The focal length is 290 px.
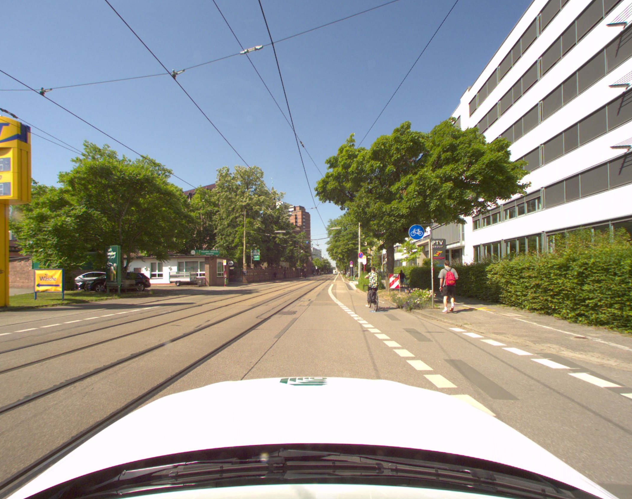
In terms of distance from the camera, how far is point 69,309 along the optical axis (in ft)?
41.2

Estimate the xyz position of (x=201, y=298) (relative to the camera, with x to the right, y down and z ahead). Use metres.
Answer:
(-7.46, 3.09, 18.01)

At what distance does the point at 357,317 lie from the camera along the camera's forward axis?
9.41 meters

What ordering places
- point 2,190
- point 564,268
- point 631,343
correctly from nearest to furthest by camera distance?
point 631,343 < point 564,268 < point 2,190

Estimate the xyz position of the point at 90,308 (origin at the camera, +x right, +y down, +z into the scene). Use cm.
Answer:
(-1084, 277, 1302)

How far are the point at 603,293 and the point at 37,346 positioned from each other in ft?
42.4

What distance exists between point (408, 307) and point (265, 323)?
5.98 metres

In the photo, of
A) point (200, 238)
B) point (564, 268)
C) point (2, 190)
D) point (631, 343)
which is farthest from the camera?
point (200, 238)

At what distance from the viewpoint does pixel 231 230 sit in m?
53.6

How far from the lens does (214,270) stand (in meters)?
33.4

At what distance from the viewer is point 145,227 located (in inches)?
879

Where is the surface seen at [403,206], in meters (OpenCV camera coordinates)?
(3.49, -1.68, 12.15)

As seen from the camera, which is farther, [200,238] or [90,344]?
[200,238]

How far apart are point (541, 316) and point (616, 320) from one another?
185 cm

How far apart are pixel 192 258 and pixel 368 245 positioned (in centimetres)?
3161

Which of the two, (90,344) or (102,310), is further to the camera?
(102,310)

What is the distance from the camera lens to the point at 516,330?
7101mm

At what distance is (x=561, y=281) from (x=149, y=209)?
83.6 ft

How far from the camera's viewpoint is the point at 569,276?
819cm

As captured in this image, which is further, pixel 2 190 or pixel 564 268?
pixel 2 190

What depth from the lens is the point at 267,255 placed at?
61.3 m

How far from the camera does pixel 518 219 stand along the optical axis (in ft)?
81.0

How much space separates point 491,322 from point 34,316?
16.2m
